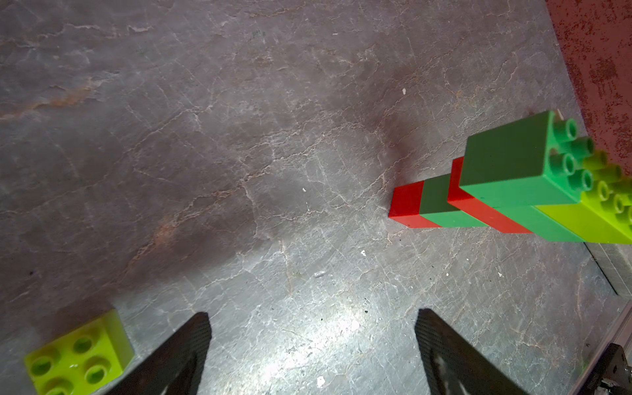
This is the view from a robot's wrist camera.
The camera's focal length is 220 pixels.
Query: Depth reading at the loose lime brick @ 79,355?
Result: 4.5 in
Query: The gripper should point straight at the loose lime brick @ 79,355. How far must it move in each in-plane direction?
Result: Left 4.8 in and down 1.3 in
